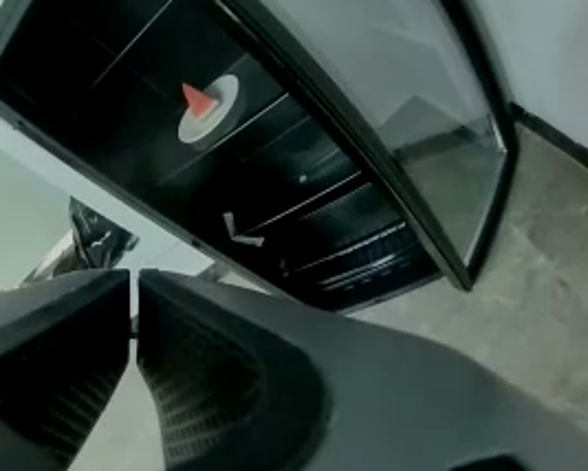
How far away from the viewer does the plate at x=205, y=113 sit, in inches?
23.0 inches

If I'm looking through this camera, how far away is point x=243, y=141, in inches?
33.5 inches

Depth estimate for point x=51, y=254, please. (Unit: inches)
51.2 inches

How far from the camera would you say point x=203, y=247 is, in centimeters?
71.1 centimeters

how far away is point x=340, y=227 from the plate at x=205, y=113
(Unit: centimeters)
57.1 centimeters

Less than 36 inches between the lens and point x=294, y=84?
yes

